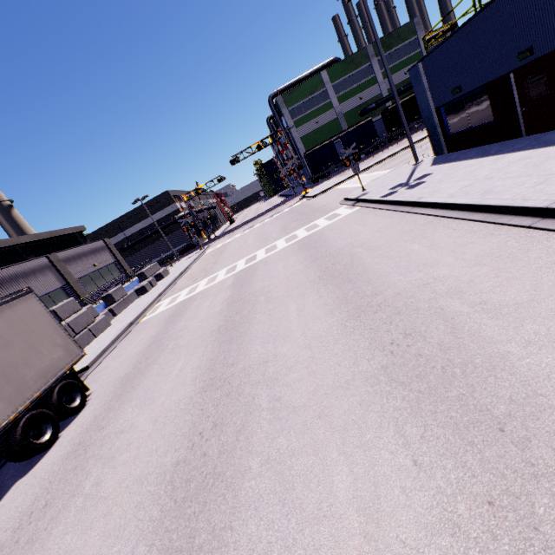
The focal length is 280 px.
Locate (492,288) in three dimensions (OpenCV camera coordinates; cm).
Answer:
(366, 18, 471)

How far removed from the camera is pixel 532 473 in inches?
95.7

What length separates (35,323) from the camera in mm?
8562

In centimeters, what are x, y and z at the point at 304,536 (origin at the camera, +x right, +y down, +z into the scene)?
(28, 265, 284)

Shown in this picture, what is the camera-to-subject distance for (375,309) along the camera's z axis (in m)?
5.84

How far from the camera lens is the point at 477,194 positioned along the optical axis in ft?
26.3

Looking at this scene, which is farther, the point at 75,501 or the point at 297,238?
the point at 297,238

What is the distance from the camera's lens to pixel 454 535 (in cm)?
232

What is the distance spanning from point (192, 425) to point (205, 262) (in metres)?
23.0

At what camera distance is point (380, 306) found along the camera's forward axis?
5.85 metres

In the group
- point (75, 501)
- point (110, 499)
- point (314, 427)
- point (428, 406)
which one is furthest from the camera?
point (75, 501)

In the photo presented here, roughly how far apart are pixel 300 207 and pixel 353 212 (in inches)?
584

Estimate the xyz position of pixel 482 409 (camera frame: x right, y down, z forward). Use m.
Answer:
(2.28, 1.47, 3.09)

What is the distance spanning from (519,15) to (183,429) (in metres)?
16.0

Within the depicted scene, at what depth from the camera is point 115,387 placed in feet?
29.8

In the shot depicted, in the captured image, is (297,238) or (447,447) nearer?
(447,447)

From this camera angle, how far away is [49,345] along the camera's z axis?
866 cm

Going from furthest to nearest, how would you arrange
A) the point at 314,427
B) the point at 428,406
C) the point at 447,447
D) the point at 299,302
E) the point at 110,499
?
the point at 299,302 > the point at 110,499 > the point at 314,427 > the point at 428,406 > the point at 447,447

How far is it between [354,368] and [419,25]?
60102 mm

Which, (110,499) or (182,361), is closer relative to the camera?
(110,499)

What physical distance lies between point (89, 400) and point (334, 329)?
860 centimetres

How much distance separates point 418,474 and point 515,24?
14.5 metres

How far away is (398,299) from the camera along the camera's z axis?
18.9 feet
